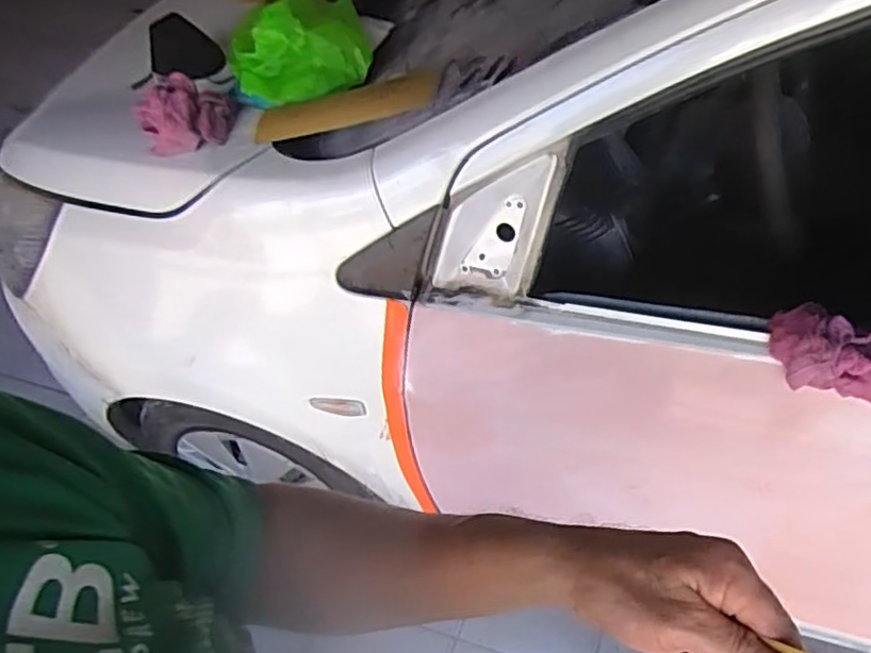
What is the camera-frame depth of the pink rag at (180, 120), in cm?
96.3
